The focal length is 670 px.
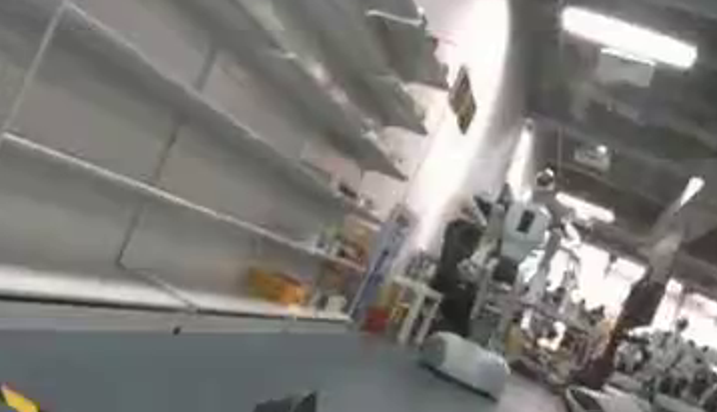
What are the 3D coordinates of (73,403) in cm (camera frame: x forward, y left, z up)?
(134.8, 56.7, -39.5)

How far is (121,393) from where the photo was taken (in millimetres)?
1522

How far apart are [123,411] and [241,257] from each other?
184.0 cm

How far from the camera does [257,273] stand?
3.436 meters

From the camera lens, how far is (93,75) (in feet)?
6.717

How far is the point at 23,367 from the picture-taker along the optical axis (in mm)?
1429

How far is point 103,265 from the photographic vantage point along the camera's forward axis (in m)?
2.337

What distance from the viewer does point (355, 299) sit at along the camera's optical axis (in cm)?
480.6

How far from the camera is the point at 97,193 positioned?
7.172 feet

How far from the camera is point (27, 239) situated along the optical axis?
1.985 metres

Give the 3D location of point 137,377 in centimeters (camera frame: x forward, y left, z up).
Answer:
(169.5, 55.4, -43.3)

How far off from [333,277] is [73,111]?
267.6 cm

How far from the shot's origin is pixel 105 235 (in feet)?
7.536

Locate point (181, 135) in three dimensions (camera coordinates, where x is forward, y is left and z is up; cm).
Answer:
(250.7, 64.0, 25.4)
